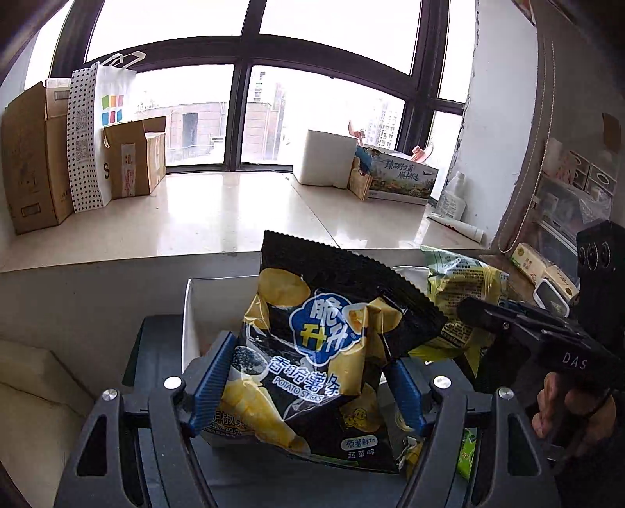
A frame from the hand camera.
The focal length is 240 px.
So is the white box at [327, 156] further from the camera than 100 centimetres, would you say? No
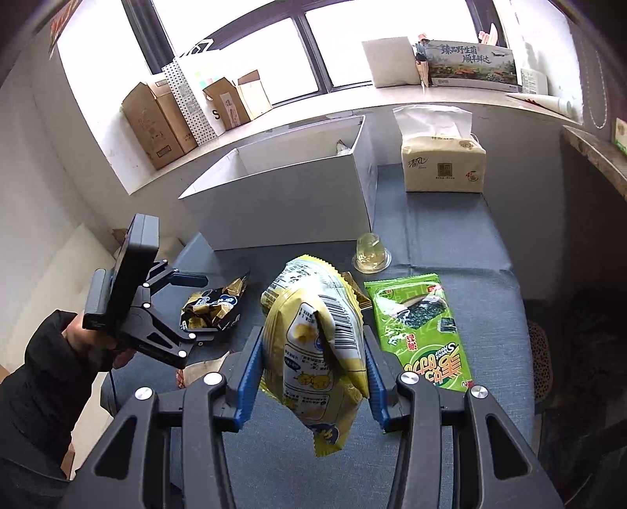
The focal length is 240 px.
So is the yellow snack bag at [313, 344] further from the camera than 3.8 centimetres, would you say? Yes
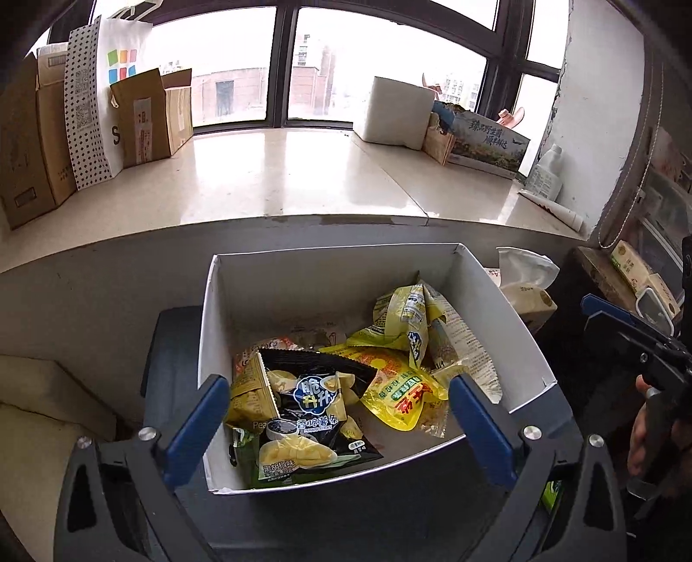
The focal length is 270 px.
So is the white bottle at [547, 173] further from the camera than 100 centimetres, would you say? No
